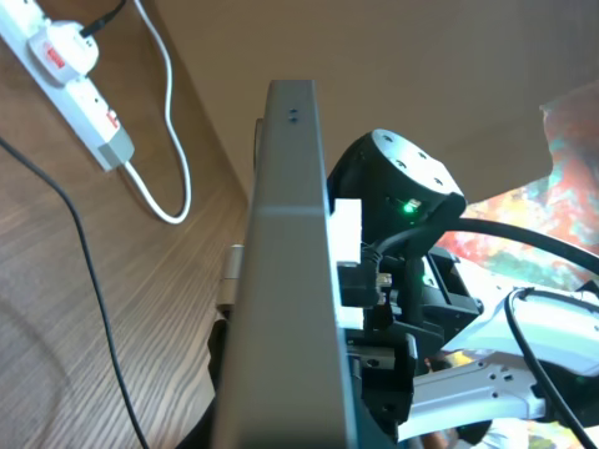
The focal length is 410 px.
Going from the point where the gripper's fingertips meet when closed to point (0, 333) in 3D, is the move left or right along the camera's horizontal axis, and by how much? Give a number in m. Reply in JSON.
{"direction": "left", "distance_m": 0.203}

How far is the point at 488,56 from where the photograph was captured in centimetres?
80.0

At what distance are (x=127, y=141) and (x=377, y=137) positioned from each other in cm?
35.0

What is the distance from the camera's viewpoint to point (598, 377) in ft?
1.208

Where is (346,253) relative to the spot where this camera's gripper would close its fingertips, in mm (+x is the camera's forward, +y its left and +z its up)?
(39, -20, 24)

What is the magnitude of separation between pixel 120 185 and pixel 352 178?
0.343m

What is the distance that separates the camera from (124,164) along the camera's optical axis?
1.563ft

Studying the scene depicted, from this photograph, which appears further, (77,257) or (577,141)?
(577,141)

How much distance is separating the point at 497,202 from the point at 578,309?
229.5 cm

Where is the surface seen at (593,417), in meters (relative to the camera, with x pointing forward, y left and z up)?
(0.383, -0.274, -0.180)

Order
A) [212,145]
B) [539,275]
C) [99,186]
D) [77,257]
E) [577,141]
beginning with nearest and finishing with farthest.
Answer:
1. [77,257]
2. [99,186]
3. [212,145]
4. [577,141]
5. [539,275]

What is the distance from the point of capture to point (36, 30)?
379 mm

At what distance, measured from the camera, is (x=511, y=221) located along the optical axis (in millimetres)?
2450

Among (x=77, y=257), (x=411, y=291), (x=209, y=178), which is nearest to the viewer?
(x=411, y=291)

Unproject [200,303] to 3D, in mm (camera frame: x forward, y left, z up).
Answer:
(555, 137, -110)

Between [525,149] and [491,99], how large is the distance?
0.138 m

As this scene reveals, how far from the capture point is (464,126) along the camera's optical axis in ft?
2.802

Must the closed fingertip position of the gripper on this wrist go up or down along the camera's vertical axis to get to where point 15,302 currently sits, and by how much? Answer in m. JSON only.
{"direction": "down", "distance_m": 0.024}

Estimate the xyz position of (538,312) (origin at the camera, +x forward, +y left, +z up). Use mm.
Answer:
(319, -185, -68)

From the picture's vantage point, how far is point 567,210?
240.1 centimetres

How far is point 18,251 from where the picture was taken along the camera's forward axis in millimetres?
307

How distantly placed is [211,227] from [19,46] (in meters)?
0.371

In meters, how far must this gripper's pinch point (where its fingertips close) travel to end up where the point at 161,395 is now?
0.372

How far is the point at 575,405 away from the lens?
1.253 feet

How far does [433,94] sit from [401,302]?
68.0cm

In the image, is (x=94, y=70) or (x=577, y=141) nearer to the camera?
(x=94, y=70)

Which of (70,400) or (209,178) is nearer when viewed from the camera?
(70,400)
